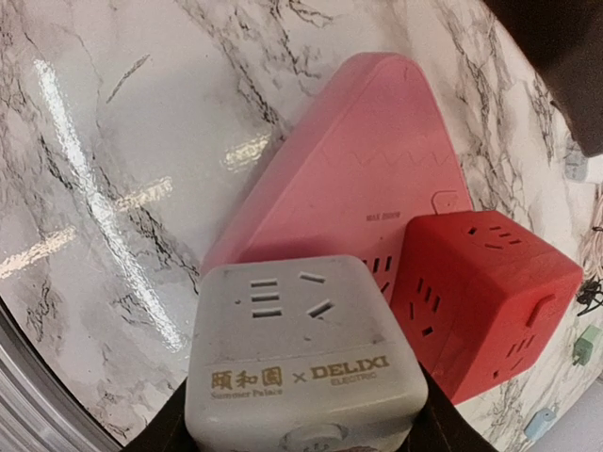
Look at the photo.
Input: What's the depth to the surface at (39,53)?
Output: Maybe 4.2 in.
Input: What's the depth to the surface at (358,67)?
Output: I'd say 4.5 in.
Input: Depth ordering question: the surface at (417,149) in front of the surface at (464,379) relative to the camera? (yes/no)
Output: no
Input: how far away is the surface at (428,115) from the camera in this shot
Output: Around 4.5 in.
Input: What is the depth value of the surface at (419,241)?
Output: Around 4.9 in.
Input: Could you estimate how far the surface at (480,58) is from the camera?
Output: That's 6.5 in.
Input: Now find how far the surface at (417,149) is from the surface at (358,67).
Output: About 1.6 in.
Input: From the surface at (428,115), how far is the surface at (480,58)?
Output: It comes to 4.1 in.
